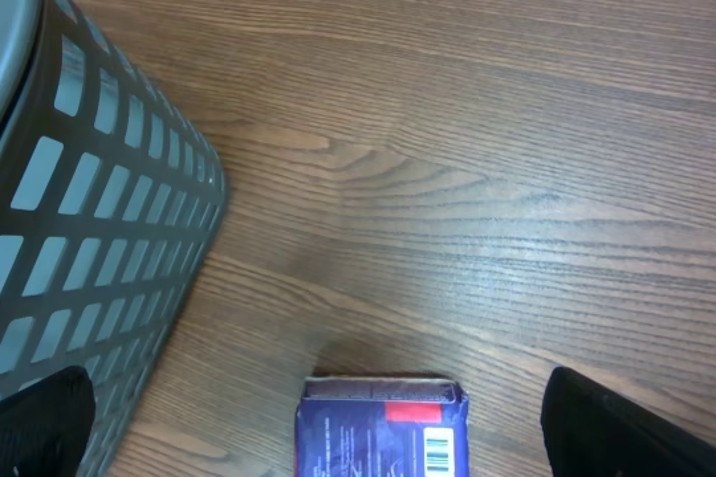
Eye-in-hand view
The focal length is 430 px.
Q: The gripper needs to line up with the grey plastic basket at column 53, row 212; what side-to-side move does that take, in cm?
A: left 9.9
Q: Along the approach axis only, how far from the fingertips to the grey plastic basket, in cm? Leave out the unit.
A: 8.3
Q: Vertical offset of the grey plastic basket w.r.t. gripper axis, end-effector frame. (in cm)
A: up 0.8
